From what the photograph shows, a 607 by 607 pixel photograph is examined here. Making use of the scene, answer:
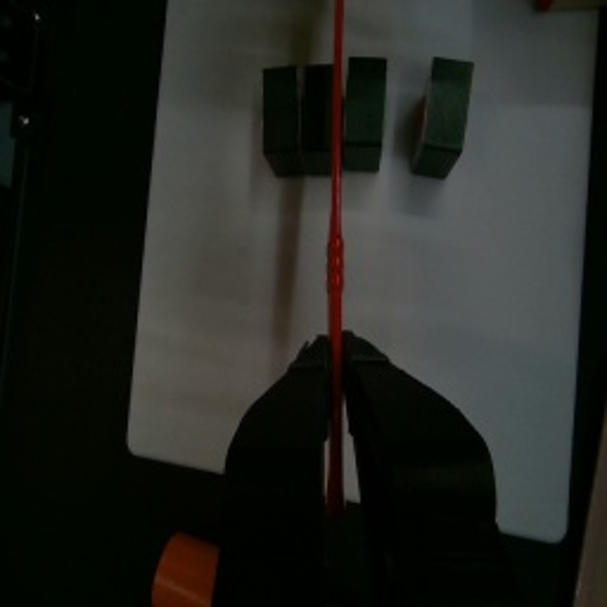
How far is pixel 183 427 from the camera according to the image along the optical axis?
0.780 ft

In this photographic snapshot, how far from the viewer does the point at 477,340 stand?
0.720 feet

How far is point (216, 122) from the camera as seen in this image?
0.796 ft

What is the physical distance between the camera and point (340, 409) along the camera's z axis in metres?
0.118

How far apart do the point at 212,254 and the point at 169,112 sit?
0.259ft

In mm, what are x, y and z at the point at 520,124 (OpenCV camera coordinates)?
(129, -81, 221)

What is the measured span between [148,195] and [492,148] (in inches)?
8.66

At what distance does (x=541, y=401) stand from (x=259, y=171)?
0.200m

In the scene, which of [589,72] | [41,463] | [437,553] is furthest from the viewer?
[41,463]

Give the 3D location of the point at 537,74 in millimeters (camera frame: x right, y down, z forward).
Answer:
(139, -104, 221)

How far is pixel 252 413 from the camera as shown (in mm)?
86

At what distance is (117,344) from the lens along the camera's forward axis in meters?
0.246

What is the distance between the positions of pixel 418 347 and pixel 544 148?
0.381ft

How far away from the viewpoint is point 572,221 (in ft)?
0.708

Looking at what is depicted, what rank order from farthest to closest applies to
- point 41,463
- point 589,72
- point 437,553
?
point 41,463 > point 589,72 > point 437,553

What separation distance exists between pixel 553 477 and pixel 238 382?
191mm

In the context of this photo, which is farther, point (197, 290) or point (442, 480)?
point (197, 290)

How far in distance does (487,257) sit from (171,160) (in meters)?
0.205

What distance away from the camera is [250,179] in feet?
0.782

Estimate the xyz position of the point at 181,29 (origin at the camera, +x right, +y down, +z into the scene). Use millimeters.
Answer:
(-84, -139, 248)

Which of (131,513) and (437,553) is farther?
(131,513)

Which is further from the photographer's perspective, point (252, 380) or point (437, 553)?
point (252, 380)

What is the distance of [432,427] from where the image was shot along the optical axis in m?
0.077
